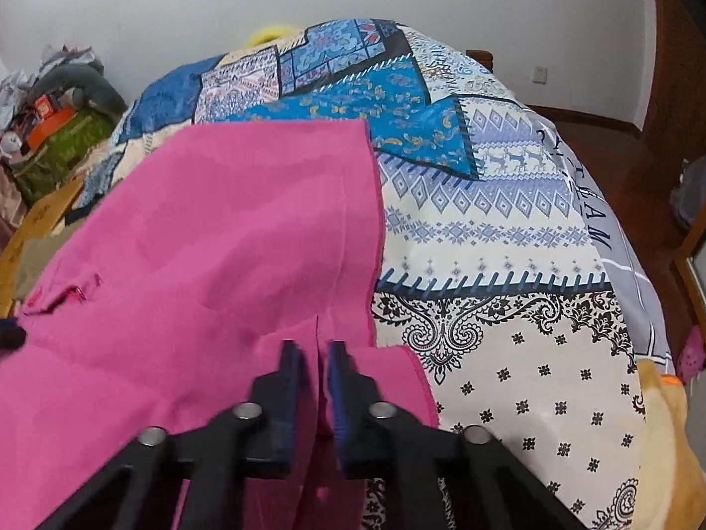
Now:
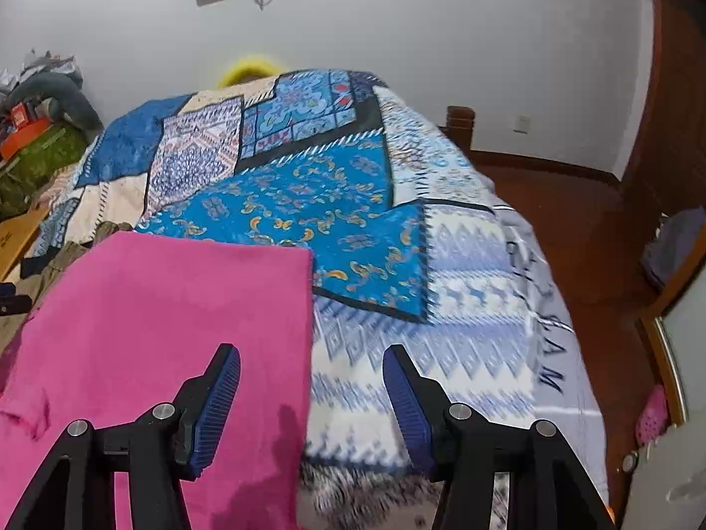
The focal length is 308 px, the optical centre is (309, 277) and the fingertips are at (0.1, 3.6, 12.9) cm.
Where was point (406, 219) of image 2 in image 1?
[444, 109]
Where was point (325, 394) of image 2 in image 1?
[399, 226]
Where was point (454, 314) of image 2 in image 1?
[501, 173]
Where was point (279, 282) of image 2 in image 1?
[342, 144]
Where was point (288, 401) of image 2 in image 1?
[366, 228]
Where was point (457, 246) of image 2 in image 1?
[492, 124]
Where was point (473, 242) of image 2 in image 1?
[505, 122]
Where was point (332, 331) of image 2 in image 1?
[397, 177]
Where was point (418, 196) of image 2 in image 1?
[451, 93]
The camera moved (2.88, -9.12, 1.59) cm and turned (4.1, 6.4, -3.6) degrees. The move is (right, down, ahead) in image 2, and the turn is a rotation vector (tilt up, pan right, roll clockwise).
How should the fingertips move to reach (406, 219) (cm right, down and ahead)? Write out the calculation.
Match in image 1: (444, 109)
Lens distortion: too large to triangulate
Depth by eye ≈ 27.0 cm
Right of the camera ≈ 8.9 cm
Down from the camera ≈ -5.3 cm
From the fingertips = (right, down, depth) − fingertips = (8.9, -5.3, 27.0) − (0.1, 3.6, 12.9) = (8.8, -8.9, 14.1) cm
Would the fingertips close on that exact spot? no
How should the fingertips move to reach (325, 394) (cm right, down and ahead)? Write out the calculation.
Match in image 1: (399, 226)
Lens distortion: small
Without the rotation = (399, 226) rotated by (-4.1, -6.4, 3.6) degrees = (364, 254)
Disparity in y = 254 − 394 = -140 px
Pixels from centre = 254 − 277 = -23 px
Depth = (focal length × move down − pixels from centre × move ahead) / disparity = (308 × (-9.12) − (-23) × 1.59) / (-140) = (-2808.96 − (-36.57)) / (-140) = -2772.39 / (-140) = 19.8 cm
Right of the camera ≈ 1.0 cm
Down from the camera ≈ 8.0 cm
From the fingertips = (right, down, depth) − fingertips = (1.0, 8.0, 19.8) − (0.1, 3.6, 12.9) = (0.9, 4.4, 6.9) cm
Would the fingertips close on that exact spot? no
